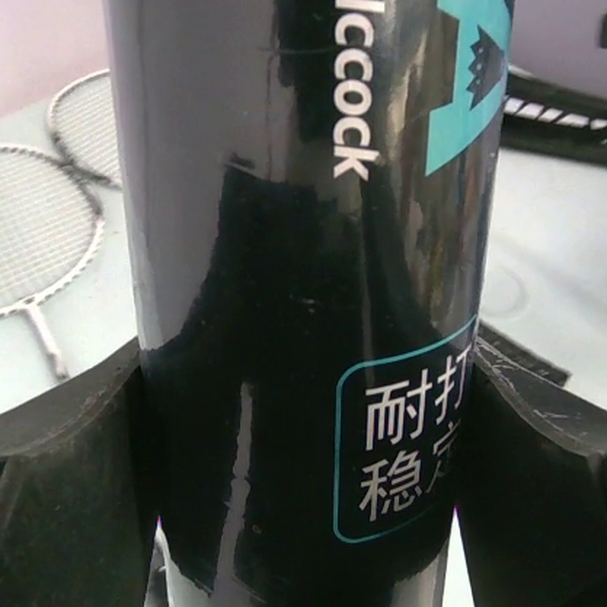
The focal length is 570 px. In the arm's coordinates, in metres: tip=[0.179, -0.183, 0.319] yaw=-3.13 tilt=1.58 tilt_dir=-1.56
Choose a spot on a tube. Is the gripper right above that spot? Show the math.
Tube: at (315, 205)
Where the gripper would land: (291, 583)
Offset right in the picture ~ -0.002 m
Offset up in the picture ~ -0.027 m, after correcting for the viewing angle (in raw pixels, the point is above the landing spot)
Picture right, in the arm's axes = (cos(yaw), sin(yaw)) = (cos(-3.13), sin(-3.13)) = (-1.000, -0.012)
Picture up, in the arm's axes = (-sin(yaw), cos(yaw)) = (0.012, -1.000)
Move = offset right * picture right + offset up * picture up = -0.002 * (-1.000, -0.012) + (-0.027) * (0.012, -1.000) = (0.002, 0.027) m
New position = tip + move = (0.179, -0.183) + (0.002, 0.027) = (0.181, -0.156) m
Distance to move = sqrt(0.002**2 + 0.027**2) = 0.027 m
Lined up (within 0.02 m)? 0.027 >= 0.02, so no
